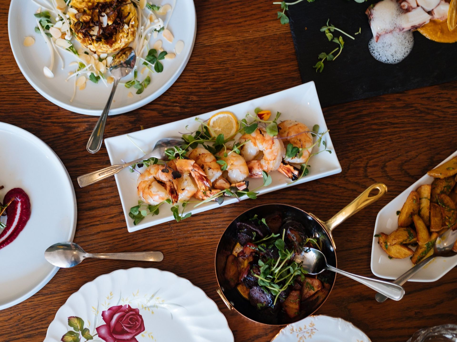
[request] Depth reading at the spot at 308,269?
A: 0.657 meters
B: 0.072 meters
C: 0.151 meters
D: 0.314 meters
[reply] A
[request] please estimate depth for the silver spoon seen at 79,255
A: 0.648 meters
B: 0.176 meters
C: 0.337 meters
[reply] A
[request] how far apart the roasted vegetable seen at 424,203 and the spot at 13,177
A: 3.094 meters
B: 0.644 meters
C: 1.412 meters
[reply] B
